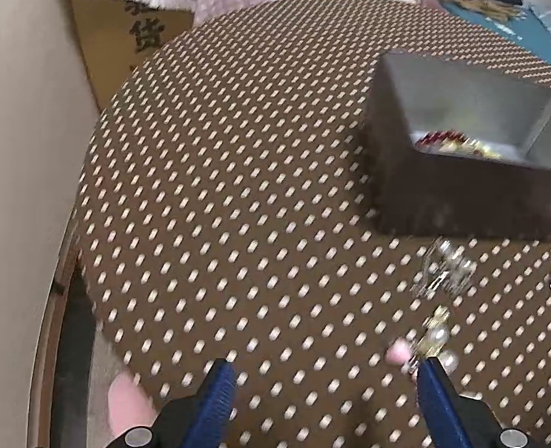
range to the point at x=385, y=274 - 19.2 centimeters
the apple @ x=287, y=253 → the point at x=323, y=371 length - No apple in this image
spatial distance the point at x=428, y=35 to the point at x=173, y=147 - 31.8 centimeters
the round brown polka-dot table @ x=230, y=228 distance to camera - 20.9 centimeters
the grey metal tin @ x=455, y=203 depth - 17.8 centimeters
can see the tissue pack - False
